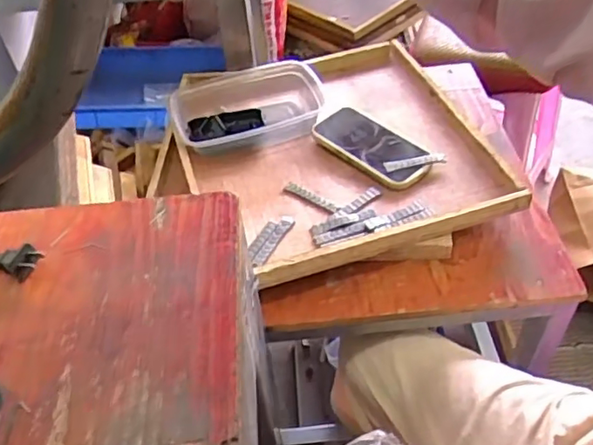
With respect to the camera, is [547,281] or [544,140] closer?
[547,281]

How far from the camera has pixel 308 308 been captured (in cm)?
68.3

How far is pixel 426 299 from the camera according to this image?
0.68 m

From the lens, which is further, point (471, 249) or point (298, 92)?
point (298, 92)

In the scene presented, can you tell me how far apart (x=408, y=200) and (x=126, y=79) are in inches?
38.08

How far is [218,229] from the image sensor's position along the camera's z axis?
489 millimetres

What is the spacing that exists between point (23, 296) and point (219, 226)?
16.1 cm

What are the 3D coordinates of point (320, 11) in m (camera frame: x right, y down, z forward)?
(0.072, -0.634, 1.765)

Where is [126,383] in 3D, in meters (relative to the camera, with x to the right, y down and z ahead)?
(-0.115, 0.109, 0.398)

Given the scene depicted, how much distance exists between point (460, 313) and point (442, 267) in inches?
2.38

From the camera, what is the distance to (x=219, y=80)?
36.58 inches

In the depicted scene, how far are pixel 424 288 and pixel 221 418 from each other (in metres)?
0.38

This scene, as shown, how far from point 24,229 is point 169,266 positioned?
0.14 m

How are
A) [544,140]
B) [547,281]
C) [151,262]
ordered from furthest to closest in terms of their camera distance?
[544,140], [547,281], [151,262]

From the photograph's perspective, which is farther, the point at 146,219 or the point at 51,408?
the point at 146,219

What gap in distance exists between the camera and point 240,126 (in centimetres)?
85.3

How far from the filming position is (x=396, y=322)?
0.69 m

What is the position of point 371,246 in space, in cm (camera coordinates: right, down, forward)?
(8.7, 2.8, 68.2)

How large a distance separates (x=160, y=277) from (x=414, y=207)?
37.7 centimetres

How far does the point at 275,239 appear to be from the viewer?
71.1 cm

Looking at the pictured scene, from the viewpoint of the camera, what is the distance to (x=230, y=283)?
1.470 ft

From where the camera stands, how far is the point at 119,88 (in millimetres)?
1463

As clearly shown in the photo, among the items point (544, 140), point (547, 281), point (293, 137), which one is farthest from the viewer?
point (544, 140)
